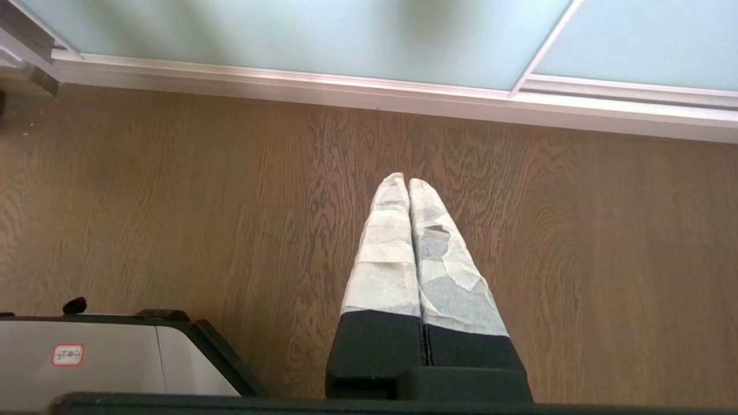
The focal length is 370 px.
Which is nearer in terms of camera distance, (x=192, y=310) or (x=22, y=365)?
(x=22, y=365)

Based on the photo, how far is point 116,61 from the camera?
705 millimetres

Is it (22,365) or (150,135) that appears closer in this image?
(22,365)

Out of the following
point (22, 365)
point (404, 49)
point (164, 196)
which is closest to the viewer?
point (22, 365)

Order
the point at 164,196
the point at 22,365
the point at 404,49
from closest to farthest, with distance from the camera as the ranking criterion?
the point at 22,365, the point at 404,49, the point at 164,196

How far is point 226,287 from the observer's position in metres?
0.682

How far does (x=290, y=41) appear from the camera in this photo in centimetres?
60.5

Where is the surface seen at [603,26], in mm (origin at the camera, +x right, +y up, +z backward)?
(321, 253, -513)

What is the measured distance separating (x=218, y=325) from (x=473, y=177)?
0.555 metres

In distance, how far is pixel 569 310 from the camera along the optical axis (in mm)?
693

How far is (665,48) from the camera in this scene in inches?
21.43

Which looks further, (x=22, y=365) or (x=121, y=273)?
(x=121, y=273)

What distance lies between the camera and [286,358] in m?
0.659

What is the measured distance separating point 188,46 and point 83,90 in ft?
1.013

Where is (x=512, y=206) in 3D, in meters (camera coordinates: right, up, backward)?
(0.274, 0.006, -0.729)

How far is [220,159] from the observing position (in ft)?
2.416

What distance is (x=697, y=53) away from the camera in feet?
1.826

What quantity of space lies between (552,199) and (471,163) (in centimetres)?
17.4

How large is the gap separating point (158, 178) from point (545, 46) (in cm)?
72.3

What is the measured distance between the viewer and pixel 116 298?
2.209ft

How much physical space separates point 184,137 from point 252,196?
19.0 cm

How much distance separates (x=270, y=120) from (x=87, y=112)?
37.5 cm

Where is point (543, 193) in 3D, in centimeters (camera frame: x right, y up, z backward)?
(33.9, 3.0, -73.6)
